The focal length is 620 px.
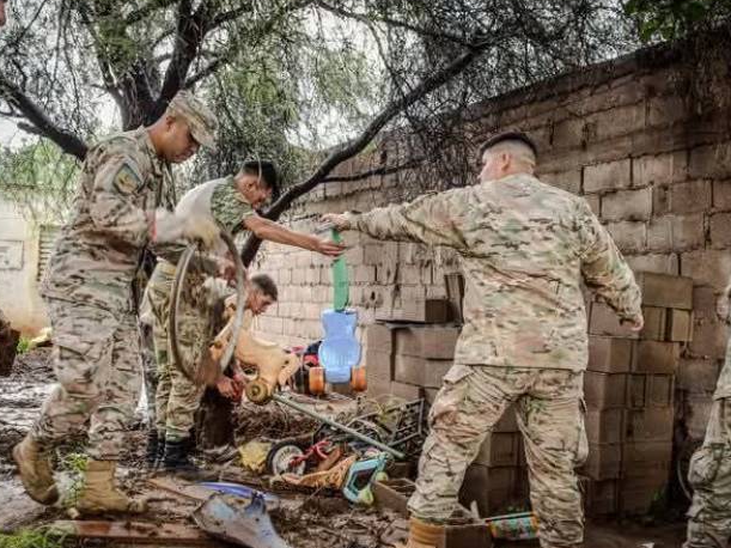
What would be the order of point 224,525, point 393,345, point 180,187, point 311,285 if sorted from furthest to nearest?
1. point 311,285
2. point 180,187
3. point 393,345
4. point 224,525

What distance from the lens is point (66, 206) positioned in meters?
7.05

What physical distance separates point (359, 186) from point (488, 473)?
496 cm

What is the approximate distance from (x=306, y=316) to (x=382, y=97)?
13.0 ft

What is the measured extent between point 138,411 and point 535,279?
4.94 meters

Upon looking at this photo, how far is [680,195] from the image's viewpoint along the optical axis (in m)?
4.47

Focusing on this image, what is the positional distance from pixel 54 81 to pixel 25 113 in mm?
461

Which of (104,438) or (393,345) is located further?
(393,345)

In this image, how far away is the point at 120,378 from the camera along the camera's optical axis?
3.27 metres

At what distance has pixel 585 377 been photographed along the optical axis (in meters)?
4.08

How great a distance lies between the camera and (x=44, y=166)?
7.16 meters

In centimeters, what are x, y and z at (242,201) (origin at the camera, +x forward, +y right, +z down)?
(391, -77, -45)

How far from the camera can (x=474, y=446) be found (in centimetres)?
279

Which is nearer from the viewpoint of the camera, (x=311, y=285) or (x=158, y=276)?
(x=158, y=276)

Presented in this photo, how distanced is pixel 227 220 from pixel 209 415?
1.78 metres

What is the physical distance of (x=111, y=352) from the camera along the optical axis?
3.20 metres

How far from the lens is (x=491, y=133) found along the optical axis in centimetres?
611

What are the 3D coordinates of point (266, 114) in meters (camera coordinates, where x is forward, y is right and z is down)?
(6.23, -0.99, -1.60)

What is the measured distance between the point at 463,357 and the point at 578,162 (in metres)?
3.04

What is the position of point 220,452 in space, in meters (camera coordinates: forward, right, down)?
(4.79, -1.12, 1.38)

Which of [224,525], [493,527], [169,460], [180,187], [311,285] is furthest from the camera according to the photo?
[311,285]

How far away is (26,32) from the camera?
5.24 meters

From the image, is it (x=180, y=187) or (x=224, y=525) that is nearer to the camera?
(x=224, y=525)
